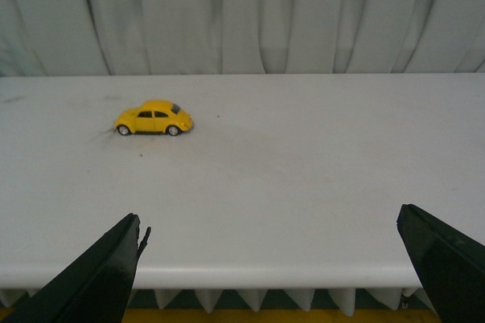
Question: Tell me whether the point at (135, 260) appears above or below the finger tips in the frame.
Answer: below

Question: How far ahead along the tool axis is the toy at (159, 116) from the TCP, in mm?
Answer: 361 mm

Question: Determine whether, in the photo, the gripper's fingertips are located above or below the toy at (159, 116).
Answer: below

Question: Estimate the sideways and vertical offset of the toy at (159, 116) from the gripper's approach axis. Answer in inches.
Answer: 4.5 in left, 5.3 in down

